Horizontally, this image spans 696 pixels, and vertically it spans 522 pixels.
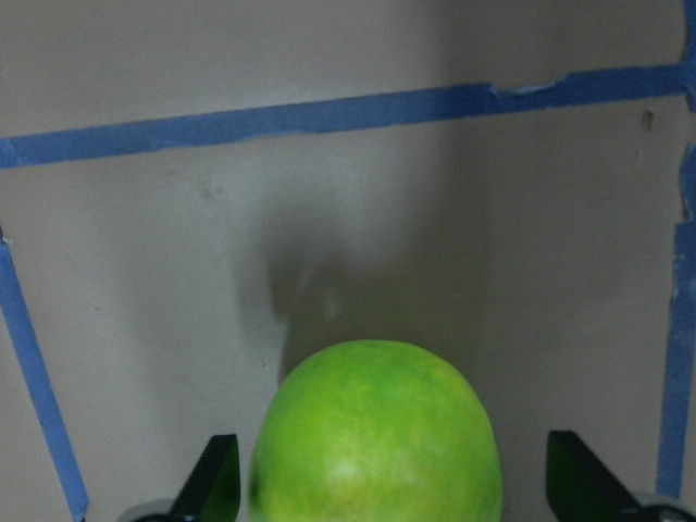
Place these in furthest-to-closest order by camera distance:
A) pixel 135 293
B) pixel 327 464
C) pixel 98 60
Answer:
pixel 135 293
pixel 98 60
pixel 327 464

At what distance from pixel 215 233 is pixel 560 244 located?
0.378 feet

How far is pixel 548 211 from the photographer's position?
0.166 m

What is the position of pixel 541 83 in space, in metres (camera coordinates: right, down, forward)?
(0.055, -0.053, 0.152)

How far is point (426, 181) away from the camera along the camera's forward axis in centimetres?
16.3

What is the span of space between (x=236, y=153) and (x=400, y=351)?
8.1cm

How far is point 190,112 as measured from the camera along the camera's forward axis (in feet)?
0.516

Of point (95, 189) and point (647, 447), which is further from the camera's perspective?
point (647, 447)

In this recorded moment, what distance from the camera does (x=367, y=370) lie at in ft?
0.475

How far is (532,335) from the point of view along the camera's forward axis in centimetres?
18.1

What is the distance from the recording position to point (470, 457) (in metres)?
0.139

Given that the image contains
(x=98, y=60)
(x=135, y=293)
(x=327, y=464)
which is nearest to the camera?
(x=327, y=464)

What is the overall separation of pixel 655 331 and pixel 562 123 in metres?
0.082

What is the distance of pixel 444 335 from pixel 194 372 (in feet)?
0.303

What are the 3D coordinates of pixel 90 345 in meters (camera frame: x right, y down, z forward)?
(-0.097, 0.031, 0.185)

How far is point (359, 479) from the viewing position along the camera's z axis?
128 mm

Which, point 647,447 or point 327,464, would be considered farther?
point 647,447

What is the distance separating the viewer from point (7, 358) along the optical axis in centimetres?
18.7

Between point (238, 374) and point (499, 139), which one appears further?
point (238, 374)

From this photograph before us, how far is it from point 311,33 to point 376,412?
0.359 ft

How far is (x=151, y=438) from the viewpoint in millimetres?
197

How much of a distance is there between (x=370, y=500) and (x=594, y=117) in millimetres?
128

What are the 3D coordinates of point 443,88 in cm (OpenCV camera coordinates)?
(2.6, -5.2, 15.4)
